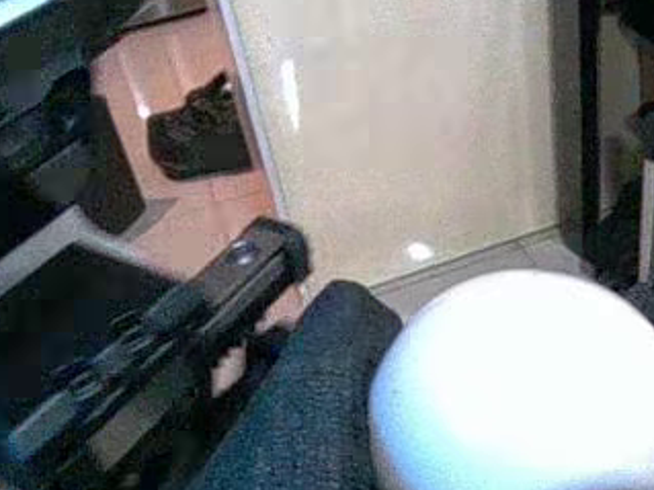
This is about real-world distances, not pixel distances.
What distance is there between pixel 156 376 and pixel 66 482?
0.02 metres

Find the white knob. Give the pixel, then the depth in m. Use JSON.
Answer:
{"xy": [534, 435], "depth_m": 0.064}

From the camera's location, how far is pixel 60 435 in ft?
0.43

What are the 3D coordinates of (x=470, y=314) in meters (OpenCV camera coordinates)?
(0.013, 0.006, 0.075)

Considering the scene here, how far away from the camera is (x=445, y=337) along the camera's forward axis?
7.3 centimetres

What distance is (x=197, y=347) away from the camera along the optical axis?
0.15 metres

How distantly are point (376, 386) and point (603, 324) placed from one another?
2.1cm

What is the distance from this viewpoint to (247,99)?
4.558 ft

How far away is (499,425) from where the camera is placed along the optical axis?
6.5 cm

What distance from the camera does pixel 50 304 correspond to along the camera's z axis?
0.16 meters

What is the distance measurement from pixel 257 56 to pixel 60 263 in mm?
1226

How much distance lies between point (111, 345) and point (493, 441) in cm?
9.1

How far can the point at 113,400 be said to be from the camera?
137 mm

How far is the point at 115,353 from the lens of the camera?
14.0 cm

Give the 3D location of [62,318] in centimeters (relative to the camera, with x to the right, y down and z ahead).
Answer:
(-4.7, 1.3, 15.5)
